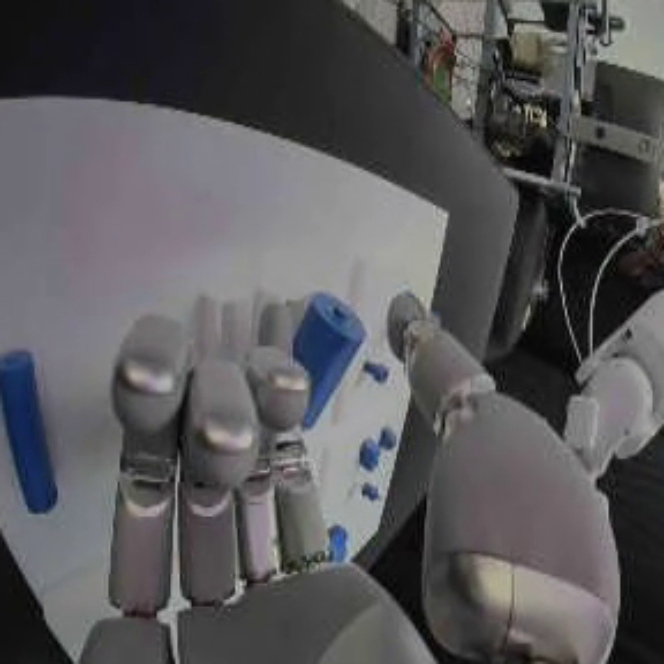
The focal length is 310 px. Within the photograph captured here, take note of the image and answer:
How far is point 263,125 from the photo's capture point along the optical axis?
0.141 metres

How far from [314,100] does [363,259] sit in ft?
0.312

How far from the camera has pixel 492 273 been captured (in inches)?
21.97

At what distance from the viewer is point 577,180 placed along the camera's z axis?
1.002 metres

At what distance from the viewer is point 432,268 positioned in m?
0.326

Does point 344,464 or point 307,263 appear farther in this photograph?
point 344,464

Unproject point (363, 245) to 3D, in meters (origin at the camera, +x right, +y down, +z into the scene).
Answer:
(0.022, -0.050, 0.218)

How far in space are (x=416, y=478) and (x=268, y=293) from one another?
1.627 ft

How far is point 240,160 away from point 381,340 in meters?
0.174

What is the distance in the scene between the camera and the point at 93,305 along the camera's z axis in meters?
0.100

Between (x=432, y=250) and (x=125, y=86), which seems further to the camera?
(x=432, y=250)

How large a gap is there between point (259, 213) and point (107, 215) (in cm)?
7.2

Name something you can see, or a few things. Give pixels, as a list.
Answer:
- short blue cylinder [333, 351]

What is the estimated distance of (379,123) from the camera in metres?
0.202

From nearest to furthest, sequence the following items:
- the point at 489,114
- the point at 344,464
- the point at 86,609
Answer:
the point at 86,609, the point at 344,464, the point at 489,114

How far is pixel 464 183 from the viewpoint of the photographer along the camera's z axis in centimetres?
34.1

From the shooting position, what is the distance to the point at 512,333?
4.502 feet

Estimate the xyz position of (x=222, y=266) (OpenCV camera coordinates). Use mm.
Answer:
(-52, -26, 142)
